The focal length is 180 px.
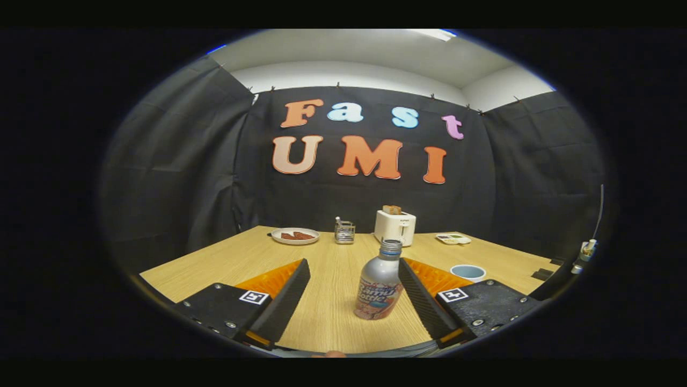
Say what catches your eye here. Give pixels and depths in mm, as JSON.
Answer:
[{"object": "bottle", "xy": [378, 287], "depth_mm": 193}, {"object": "wooden table", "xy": [333, 300], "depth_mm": 272}]

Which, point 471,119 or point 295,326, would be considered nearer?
point 295,326

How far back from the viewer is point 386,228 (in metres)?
0.618

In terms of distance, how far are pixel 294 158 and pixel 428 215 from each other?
75.2 cm

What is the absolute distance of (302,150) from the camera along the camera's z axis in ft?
2.740

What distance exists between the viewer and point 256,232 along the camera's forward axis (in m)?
0.740

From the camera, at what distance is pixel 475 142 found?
2.696ft

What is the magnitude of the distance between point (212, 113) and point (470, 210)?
1.539 m

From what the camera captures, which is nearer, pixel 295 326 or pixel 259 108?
pixel 295 326

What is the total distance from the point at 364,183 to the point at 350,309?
2.183 feet

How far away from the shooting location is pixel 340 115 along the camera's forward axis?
0.830 meters

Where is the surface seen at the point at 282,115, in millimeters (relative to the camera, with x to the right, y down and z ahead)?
(-368, -552, 836)

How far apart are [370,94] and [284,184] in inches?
29.57

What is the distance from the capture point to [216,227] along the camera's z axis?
74.6 cm

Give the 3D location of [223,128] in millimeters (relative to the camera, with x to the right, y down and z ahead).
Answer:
(-679, -454, 704)

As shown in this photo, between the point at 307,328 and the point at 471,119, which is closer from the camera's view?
the point at 307,328

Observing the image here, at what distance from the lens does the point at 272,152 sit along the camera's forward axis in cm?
84.0

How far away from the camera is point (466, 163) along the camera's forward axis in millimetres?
821
